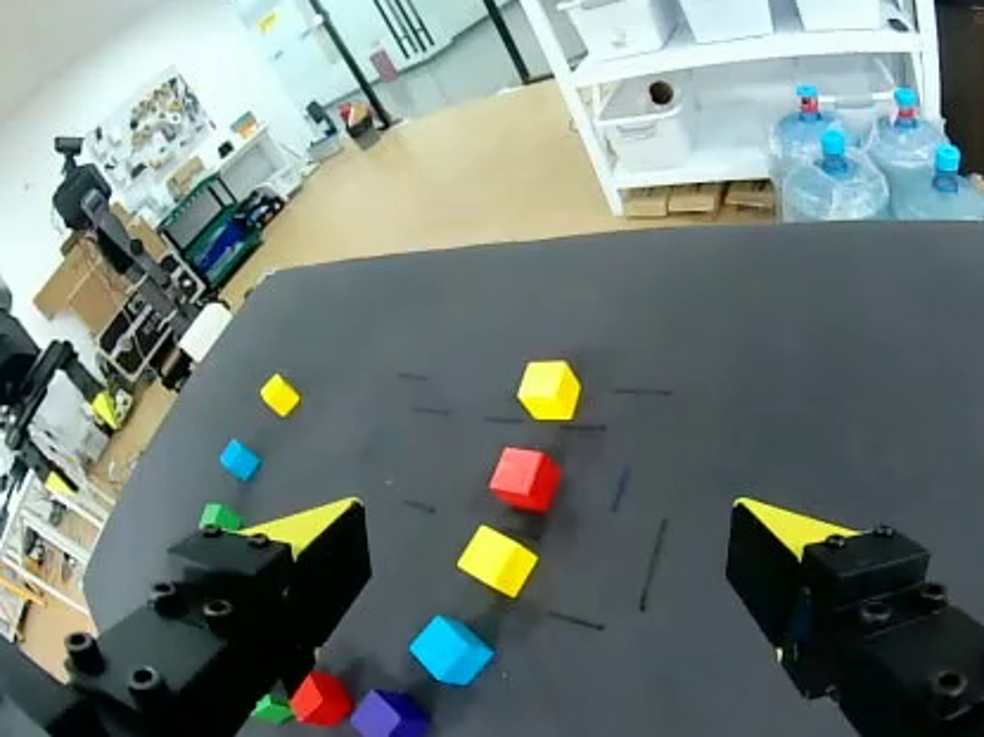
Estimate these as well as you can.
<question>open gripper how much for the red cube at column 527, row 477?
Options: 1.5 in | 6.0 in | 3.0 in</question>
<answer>1.5 in</answer>
